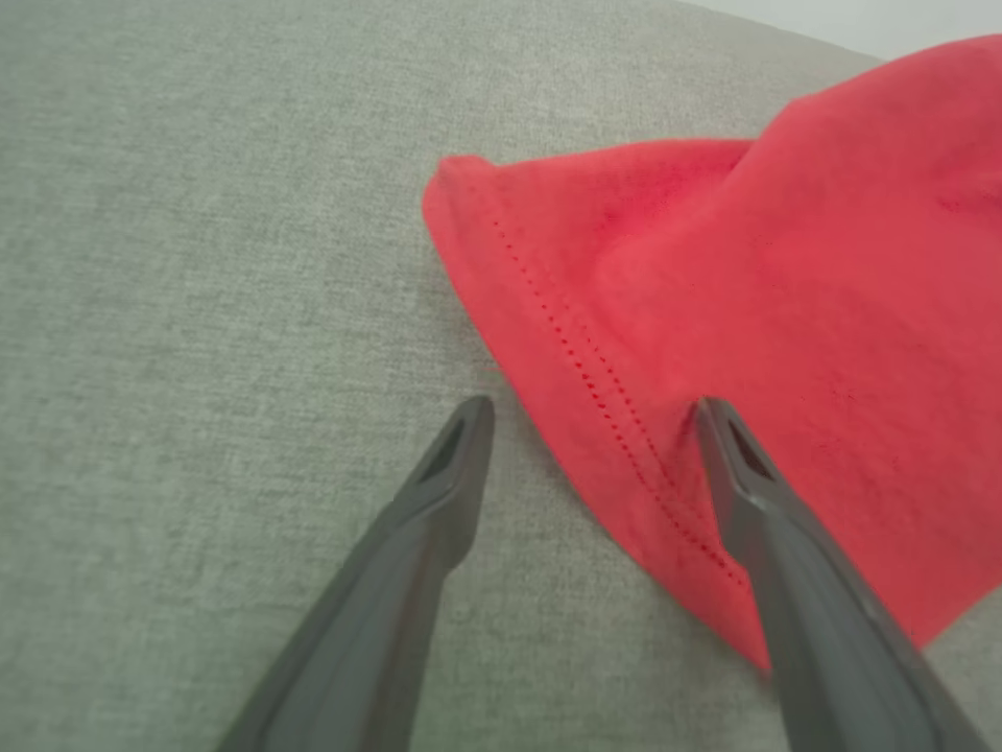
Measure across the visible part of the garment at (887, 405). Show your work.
Real span ~ 13.4 cm
Edge pixels: (817, 94), (939, 630)
Span in pixels = sqrt((939 - 817)**2 + (630 - 94)**2) = 550 px
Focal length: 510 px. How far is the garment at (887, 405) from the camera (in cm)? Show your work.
Depth = focal length * real span / span in pixels = 510 * 13.4 / 550 = 12.4 cm
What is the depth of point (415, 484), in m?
0.082
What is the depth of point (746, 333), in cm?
12.1
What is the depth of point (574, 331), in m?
0.105
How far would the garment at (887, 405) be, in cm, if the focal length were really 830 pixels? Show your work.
Depth = focal length * real span / span in pixels = 830 * 13.4 / 550 = 20.2 cm
